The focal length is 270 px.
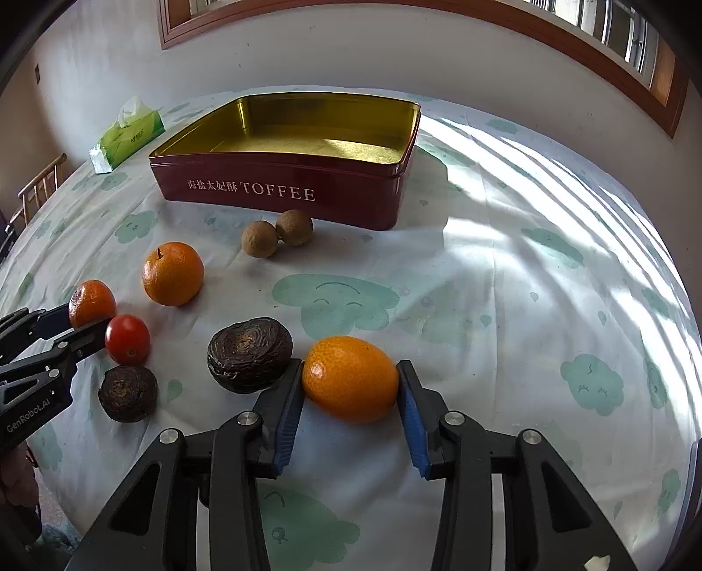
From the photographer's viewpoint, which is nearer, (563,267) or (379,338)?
(379,338)

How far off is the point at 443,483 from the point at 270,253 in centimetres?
15.9

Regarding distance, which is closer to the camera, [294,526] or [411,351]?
[294,526]

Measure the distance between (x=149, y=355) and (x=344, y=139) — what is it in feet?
0.925

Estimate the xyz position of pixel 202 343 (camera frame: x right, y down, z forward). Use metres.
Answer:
(-0.082, 0.025, 0.134)

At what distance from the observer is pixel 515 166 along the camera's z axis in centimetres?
26.6

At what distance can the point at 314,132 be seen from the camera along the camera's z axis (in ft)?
0.918

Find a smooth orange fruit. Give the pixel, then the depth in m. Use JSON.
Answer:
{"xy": [349, 377], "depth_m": 0.096}

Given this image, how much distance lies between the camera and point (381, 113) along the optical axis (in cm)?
25.7

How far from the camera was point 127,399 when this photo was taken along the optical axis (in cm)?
9.4

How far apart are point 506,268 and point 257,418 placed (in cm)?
17.8

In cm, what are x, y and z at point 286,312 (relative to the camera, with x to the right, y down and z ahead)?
(-3.5, 0.8, 14.6)

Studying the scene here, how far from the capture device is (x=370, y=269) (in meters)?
0.164

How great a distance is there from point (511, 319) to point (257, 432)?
0.493ft

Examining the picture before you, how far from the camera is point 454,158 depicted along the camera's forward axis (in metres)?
0.257

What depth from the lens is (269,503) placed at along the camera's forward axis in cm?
9.2

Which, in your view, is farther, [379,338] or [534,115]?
[534,115]

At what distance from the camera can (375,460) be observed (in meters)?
0.105
